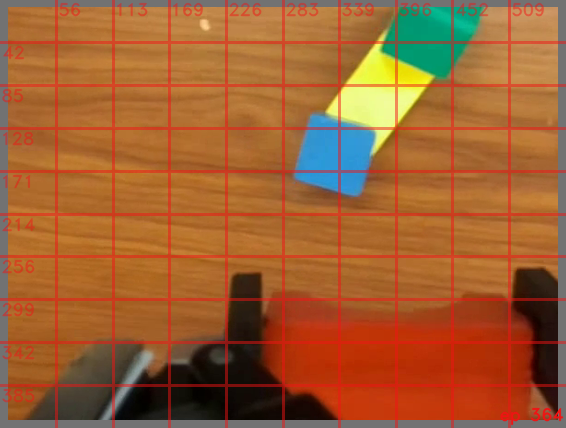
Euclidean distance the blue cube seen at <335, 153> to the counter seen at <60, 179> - 15.1 cm
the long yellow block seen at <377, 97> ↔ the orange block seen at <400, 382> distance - 18.3 cm
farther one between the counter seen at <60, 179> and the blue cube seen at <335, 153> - the counter
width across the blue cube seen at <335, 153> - 2.9 cm
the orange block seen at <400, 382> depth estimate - 15.3 cm
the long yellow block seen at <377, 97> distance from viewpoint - 30.8 cm
